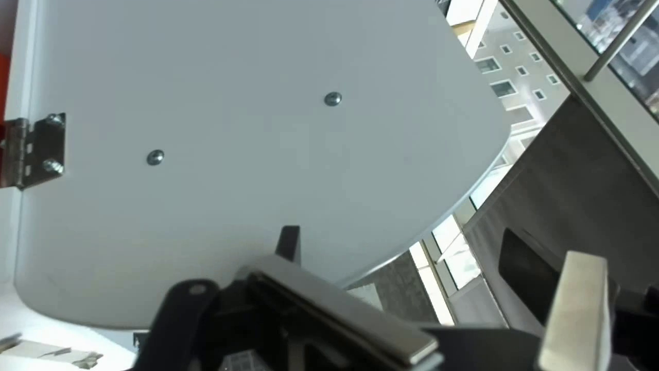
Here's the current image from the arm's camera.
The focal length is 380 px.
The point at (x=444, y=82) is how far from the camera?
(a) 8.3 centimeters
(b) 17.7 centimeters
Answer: b
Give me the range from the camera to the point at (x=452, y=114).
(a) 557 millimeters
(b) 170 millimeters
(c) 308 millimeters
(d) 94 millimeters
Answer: b
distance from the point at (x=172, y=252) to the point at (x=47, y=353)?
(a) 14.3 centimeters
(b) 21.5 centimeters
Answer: b
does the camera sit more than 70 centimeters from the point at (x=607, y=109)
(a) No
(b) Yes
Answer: b
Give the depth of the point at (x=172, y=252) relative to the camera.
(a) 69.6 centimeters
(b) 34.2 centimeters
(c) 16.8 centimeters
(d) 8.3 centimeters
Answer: c
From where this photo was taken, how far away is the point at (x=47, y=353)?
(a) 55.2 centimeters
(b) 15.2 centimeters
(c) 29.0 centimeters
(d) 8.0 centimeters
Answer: c
